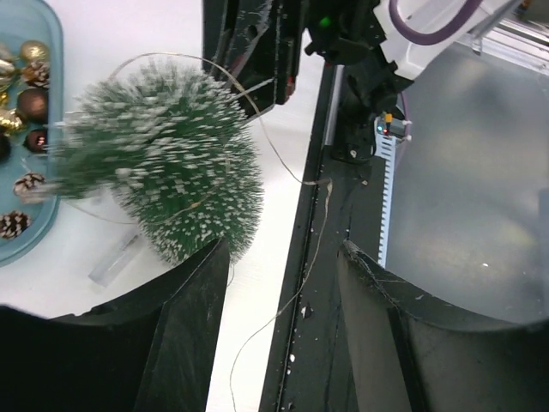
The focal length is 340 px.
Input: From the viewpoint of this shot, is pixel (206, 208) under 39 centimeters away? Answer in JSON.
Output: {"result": true}
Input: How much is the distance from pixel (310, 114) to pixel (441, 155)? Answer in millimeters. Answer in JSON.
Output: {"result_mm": 259}
